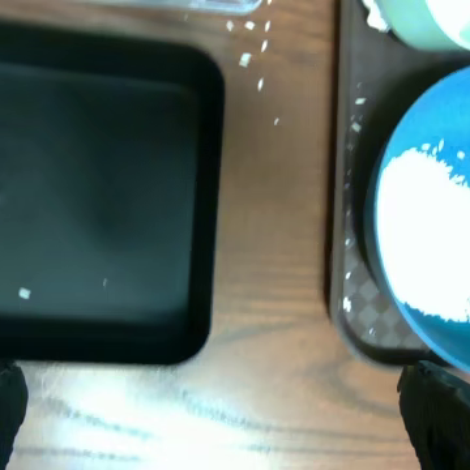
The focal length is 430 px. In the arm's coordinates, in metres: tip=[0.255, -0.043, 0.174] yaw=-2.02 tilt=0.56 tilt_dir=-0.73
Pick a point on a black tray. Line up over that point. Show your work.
Black tray: at (7, 142)
Going straight down, the gripper lands at: (163, 311)
Error right in the picture ~ -0.097 m
Error up in the picture ~ 0.103 m
Picture right, in the arm's axes = (cos(yaw), sin(yaw)) = (cos(-2.02), sin(-2.02)) = (-0.434, -0.901)
Picture up, in the arm's axes = (-sin(yaw), cos(yaw)) = (0.901, -0.434)
Move = error right * picture right + error up * picture up = -0.097 * (-0.434, -0.901) + 0.103 * (0.901, -0.434) = (0.135, 0.043) m
Target = tip + move = (0.255, -0.043) + (0.135, 0.043) = (0.390, 0.000) m
Length of the move = sqrt(0.135**2 + 0.043**2) = 0.142 m
Already lined up (within 0.02 m)? 0.142 >= 0.02, so no
